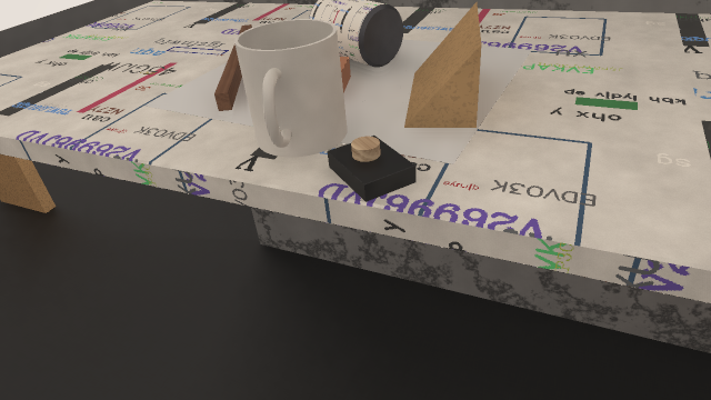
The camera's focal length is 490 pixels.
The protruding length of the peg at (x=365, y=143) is 1.1 cm.
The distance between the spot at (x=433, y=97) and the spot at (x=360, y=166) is 11.3 cm.
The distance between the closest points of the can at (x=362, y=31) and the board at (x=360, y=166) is 19.0 cm.
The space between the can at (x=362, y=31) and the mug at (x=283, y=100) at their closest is 11.3 cm.
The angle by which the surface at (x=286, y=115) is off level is 90°.
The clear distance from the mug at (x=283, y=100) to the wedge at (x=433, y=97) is 5.6 cm.
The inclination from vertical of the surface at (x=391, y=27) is 0°.
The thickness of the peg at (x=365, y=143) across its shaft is 2.4 cm.
